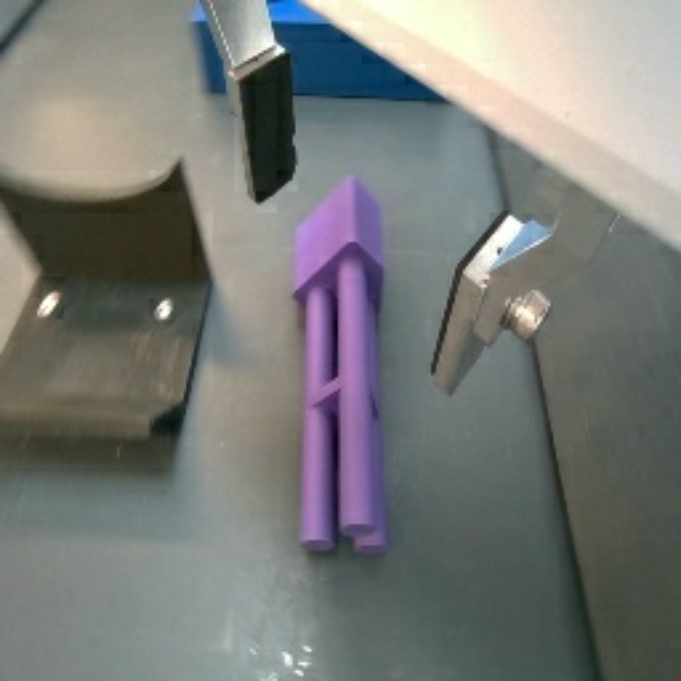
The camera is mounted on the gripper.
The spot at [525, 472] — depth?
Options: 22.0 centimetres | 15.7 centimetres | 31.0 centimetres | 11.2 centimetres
22.0 centimetres
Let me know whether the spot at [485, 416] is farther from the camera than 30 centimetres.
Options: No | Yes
No
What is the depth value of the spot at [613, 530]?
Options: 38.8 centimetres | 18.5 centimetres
18.5 centimetres
